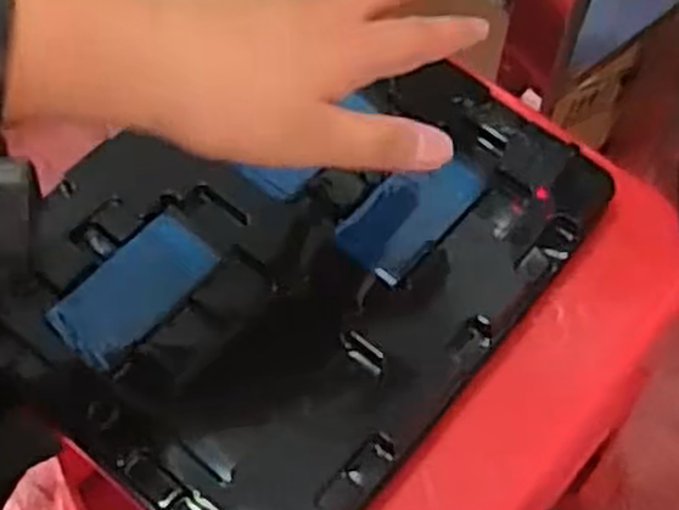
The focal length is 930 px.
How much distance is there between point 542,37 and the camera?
0.597 meters

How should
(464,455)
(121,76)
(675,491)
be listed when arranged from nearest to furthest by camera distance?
(121,76)
(464,455)
(675,491)

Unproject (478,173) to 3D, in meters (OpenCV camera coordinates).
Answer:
(0.071, -0.042, 0.474)

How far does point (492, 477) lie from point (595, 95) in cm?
50.1

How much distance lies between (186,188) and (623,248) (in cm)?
23.1

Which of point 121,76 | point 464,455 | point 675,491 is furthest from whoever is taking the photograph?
point 675,491

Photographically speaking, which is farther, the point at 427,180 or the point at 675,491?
the point at 675,491

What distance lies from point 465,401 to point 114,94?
0.238 m

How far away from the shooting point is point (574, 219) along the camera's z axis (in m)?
0.466

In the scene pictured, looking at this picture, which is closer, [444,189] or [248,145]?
[248,145]

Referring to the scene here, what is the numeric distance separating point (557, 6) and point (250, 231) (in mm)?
261

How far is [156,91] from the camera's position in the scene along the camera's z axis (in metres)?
0.309

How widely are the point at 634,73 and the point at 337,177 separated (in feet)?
1.556

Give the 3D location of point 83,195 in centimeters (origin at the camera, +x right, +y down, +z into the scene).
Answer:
(-12.7, -3.0, 46.4)

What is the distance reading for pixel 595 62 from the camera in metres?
0.613

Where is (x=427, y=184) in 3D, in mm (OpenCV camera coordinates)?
(45, -36, 472)

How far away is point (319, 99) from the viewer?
331 mm

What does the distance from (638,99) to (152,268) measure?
572 mm

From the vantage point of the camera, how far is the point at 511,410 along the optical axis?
0.451 meters

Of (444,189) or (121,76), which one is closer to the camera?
(121,76)

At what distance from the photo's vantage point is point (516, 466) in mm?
441

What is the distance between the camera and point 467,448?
44.6 centimetres

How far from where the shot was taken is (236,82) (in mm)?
316
